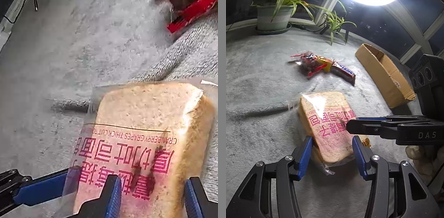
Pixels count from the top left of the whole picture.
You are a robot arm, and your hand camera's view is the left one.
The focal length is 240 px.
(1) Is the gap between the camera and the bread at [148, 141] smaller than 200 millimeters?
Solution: yes
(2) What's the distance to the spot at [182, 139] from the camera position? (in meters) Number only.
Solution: 0.121
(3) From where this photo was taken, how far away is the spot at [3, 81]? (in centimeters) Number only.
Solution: 49.7
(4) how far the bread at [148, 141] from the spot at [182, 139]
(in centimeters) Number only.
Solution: 2.0
